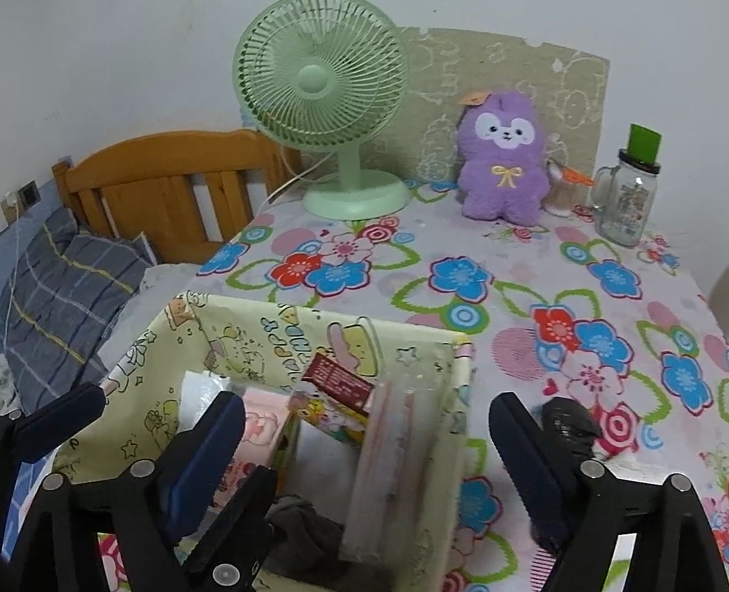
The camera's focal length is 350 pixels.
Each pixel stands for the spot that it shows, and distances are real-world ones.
* **the spot at (350,343) to the spot at (394,26) straight line:** 13.8 in.
* **more distant: the spot at (224,139) or the spot at (464,301):** The spot at (224,139).
* **depth of the spot at (350,343):** 7.9 in.
